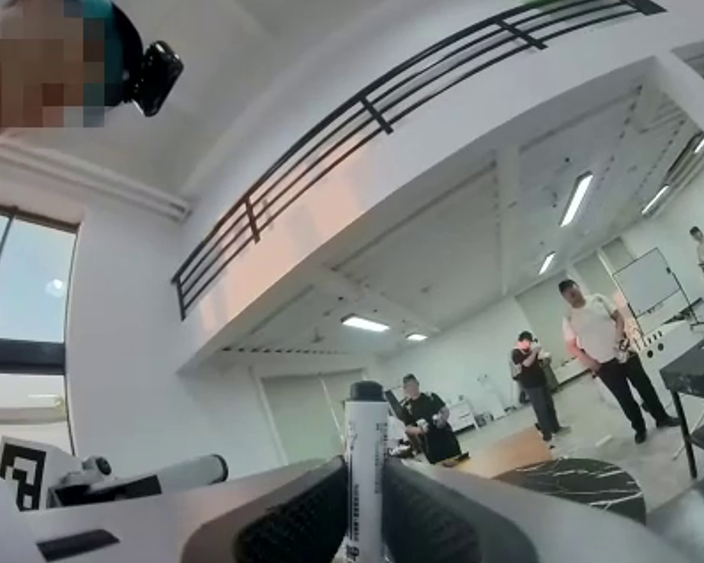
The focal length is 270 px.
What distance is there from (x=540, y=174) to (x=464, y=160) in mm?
1626

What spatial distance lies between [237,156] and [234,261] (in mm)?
1747

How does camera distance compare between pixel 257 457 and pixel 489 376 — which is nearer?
pixel 257 457

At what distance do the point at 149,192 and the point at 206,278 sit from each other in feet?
6.022

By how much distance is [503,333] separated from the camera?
5753 mm

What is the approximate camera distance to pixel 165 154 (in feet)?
11.140

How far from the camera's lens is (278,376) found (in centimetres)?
415.3

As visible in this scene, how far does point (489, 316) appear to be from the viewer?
6.021m

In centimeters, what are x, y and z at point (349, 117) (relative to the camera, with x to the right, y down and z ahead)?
(-3.5, -160.6, 246.4)

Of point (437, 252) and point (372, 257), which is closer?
point (372, 257)

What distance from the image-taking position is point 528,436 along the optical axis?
1853 mm

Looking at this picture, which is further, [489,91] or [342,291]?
[342,291]

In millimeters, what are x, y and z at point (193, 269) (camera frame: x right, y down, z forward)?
(-2023, -193, 3172)

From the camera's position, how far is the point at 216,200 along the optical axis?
11.736 feet

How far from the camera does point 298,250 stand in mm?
2128

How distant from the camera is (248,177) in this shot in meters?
3.296

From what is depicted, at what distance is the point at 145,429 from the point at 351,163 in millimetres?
3210
